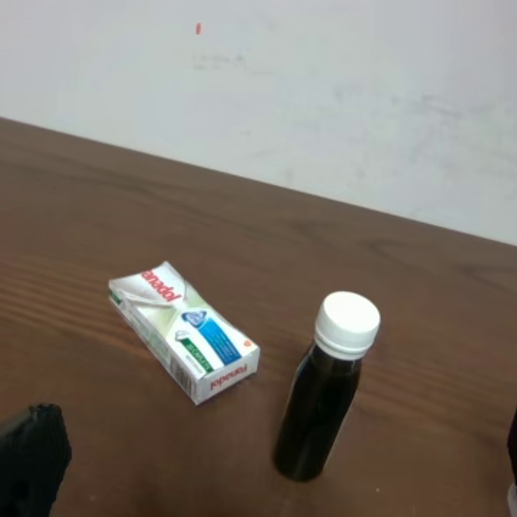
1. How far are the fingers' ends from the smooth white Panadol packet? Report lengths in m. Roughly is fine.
0.21
